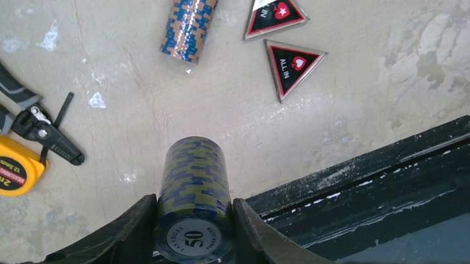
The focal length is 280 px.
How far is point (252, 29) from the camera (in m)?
0.278
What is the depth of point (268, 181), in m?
0.354
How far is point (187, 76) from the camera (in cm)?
29.4
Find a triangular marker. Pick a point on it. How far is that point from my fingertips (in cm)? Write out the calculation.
Where the fingertips would meet: at (195, 201), depth: about 14.8 cm
Triangular marker: at (293, 60), depth: about 29.3 cm
Forward = object depth - fingertip depth = 29.3 - 14.8 = 14.5 cm
Right of the fingertips: about 9.7 cm
Down from the fingertips: about -12.5 cm
Distance = sqrt(forward^2 + right^2 + down^2) = sqrt(14.5^2 + 9.7^2 + (-12.5)^2) = 21.5 cm
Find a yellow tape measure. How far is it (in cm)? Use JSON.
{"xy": [10, 167], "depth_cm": 28.8}
